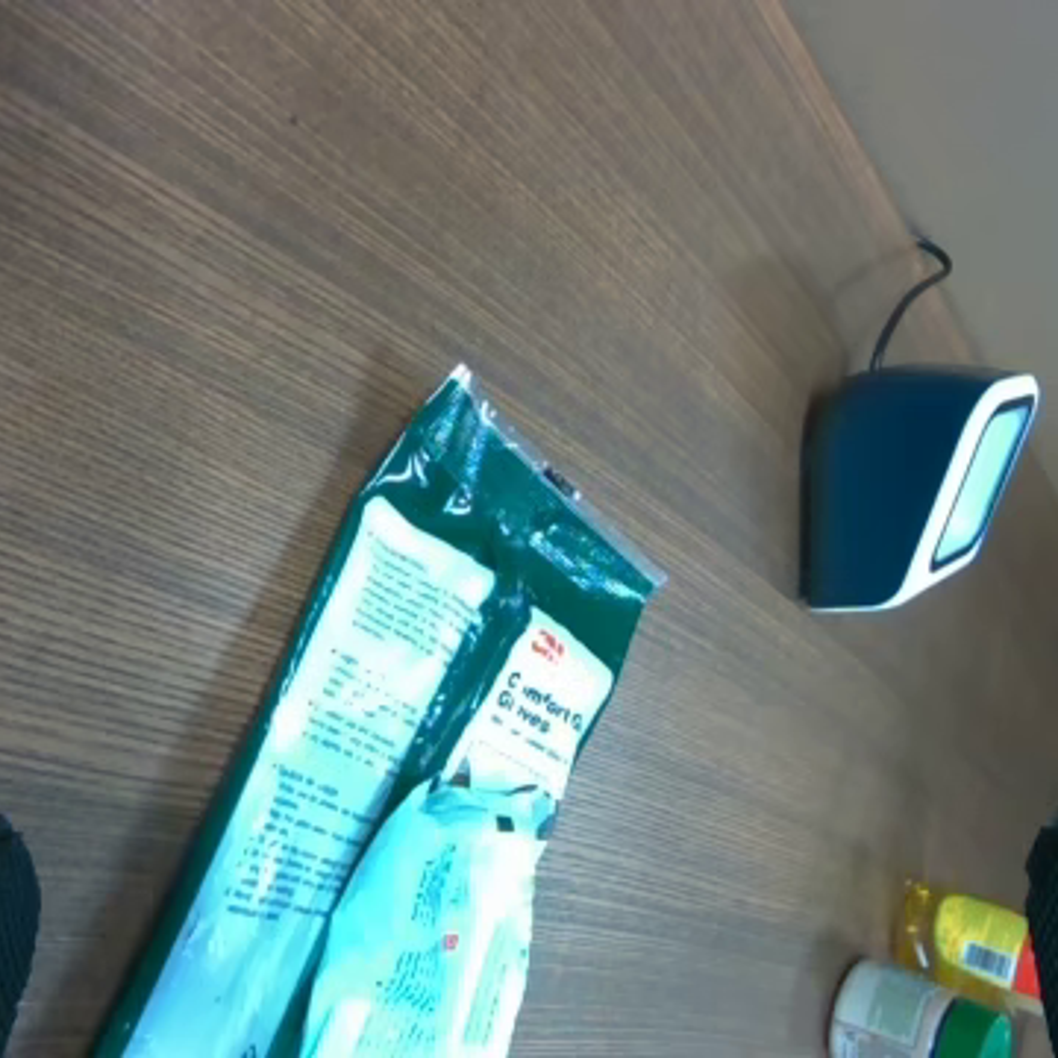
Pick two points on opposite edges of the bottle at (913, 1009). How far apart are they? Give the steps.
Physical size: about 8.3 cm
Edges: (836, 1009), (988, 1009)
Size in the image = 988 - 836 = 152 px
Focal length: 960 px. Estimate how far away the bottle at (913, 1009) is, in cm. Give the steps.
Distance = focal length * physical size / size in the image = 960 * 8.3 / 152 = 52.4 cm
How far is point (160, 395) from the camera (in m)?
0.229
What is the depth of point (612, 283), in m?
0.349
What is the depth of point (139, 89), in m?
0.218
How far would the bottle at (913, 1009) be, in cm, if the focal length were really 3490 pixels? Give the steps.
Distance = focal length * physical size / size in the image = 3490 * 8.3 / 152 = 190.6 cm
